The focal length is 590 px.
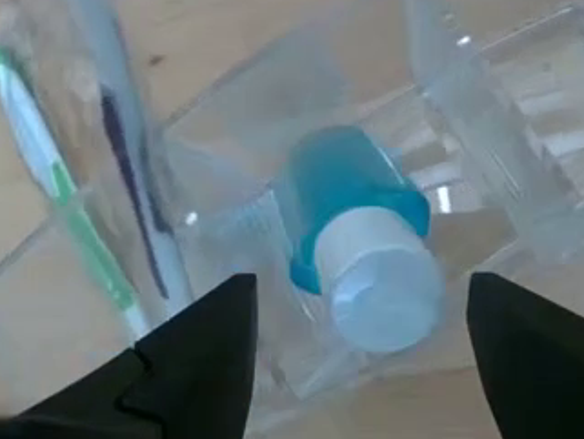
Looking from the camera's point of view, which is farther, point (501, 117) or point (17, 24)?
point (17, 24)

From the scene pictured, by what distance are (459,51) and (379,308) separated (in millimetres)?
116

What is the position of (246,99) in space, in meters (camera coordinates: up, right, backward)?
(0.044, -0.016, -0.213)

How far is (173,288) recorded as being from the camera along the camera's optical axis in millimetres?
219

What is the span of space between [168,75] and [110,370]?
17.1 cm

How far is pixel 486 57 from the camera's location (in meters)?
0.187

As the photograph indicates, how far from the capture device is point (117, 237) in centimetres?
22.7

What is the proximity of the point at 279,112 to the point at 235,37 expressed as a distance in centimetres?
3.4

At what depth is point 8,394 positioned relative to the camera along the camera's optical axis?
241 mm

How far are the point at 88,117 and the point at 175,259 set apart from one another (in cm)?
6.8

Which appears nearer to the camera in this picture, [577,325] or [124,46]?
[577,325]

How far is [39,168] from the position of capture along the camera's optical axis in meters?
0.240

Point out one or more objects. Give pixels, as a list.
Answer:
- white cap (355, 230)
- clear plastic compartmented cup (519, 130)

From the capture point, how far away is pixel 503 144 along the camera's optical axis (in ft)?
0.608

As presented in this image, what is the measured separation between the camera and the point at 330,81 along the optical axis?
0.668 feet

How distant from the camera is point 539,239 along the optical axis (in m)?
0.181

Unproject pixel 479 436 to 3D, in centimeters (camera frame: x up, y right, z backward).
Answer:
(-6.7, 5.9, -18.6)
